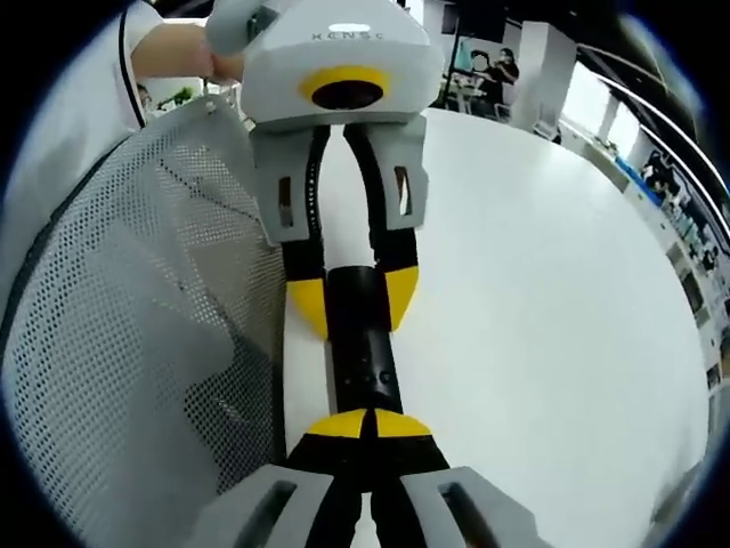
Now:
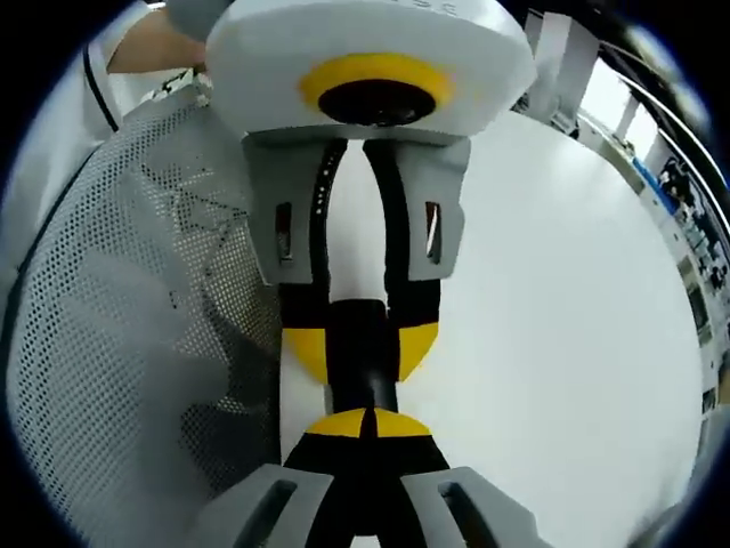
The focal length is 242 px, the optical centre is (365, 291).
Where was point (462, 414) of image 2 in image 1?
[454, 369]
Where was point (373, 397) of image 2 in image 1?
[370, 350]
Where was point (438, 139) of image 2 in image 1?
[397, 118]
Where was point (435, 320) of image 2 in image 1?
[414, 264]
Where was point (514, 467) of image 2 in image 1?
[517, 424]
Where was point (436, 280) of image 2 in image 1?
[410, 228]
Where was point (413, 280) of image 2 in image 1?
[391, 229]
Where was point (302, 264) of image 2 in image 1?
[300, 222]
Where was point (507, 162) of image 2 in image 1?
[481, 162]
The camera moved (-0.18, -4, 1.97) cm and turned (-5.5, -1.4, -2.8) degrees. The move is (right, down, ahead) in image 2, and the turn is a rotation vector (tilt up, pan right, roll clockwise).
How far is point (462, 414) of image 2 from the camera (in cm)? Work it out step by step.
Same point in image 1: (454, 369)
Lens distortion: too large to triangulate
Depth: about 13.6 cm
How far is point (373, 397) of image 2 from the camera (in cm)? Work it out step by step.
Same point in image 1: (370, 350)
Lens distortion: too large to triangulate
Depth: about 13.0 cm
